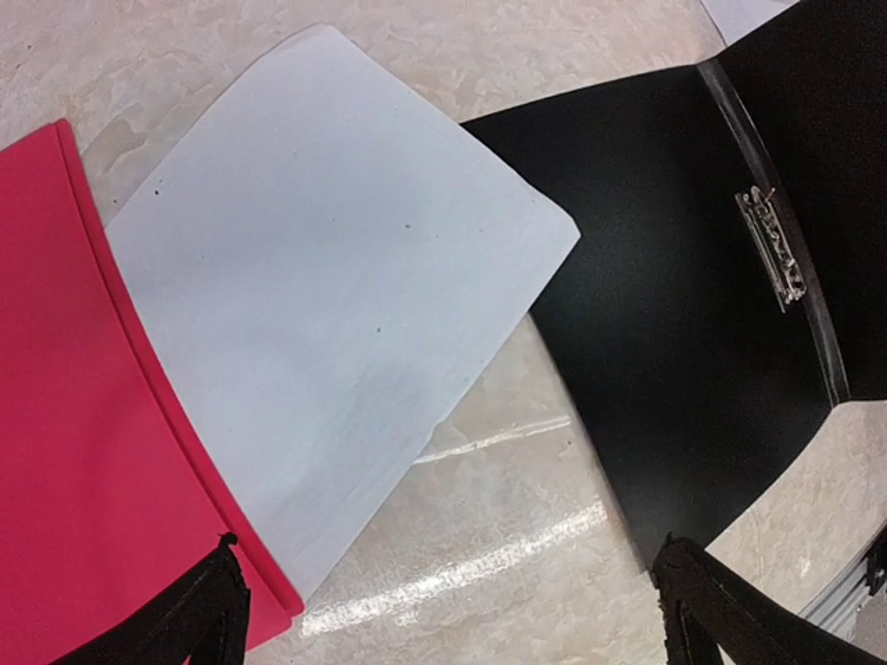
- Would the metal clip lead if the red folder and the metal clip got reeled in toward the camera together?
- no
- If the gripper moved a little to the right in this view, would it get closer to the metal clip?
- yes
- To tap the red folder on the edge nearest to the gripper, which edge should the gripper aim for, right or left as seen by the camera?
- right
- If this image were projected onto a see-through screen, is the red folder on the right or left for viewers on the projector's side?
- left
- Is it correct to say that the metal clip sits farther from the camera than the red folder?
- yes
